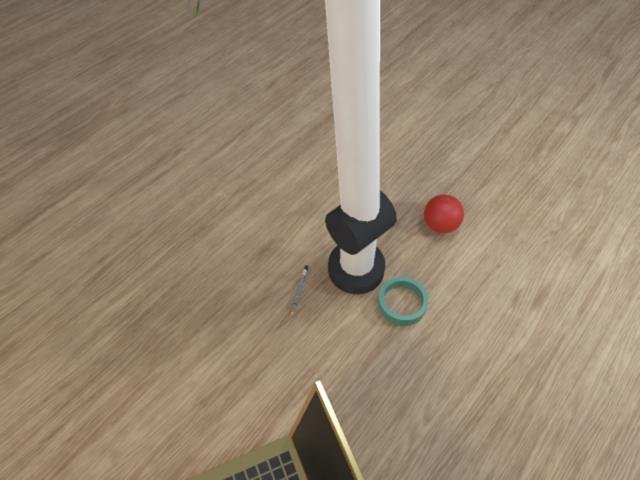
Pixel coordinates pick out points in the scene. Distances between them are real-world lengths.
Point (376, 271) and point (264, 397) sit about 0.315 metres from each other.
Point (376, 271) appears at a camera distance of 1.020 metres.
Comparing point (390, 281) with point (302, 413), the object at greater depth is point (390, 281).
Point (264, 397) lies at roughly 0.911 metres from the camera.
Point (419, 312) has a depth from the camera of 0.980 metres.
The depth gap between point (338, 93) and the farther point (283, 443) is 0.147 metres.
